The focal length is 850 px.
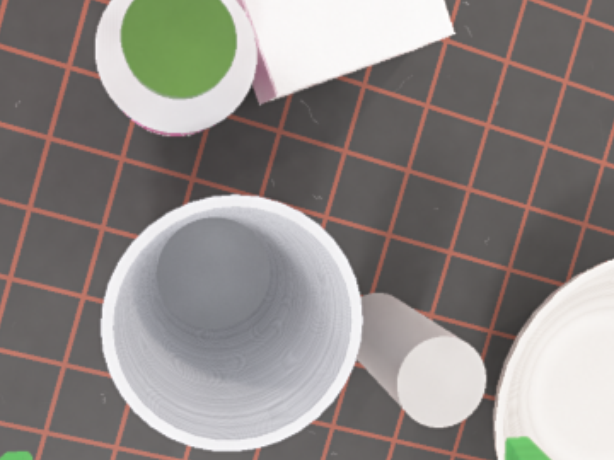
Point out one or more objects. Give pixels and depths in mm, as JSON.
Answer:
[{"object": "cup", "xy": [231, 322], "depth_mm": 335}, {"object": "cylinder", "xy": [420, 362], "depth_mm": 265}, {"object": "bottle", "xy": [176, 53], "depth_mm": 222}]

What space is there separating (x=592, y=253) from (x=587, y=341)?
0.04 meters

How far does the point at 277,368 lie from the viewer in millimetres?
277

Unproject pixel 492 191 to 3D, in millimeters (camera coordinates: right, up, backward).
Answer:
(77, 16, -353)

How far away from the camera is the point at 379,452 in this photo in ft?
1.16

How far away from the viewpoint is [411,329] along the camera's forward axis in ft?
0.92

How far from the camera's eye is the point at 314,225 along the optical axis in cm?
23.5

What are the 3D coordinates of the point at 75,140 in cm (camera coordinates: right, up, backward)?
(-8.7, 3.4, -32.3)

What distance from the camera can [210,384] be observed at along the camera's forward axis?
0.28 m

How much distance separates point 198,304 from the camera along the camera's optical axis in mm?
332

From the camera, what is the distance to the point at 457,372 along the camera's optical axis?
26.8 centimetres

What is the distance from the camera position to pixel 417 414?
0.27 metres
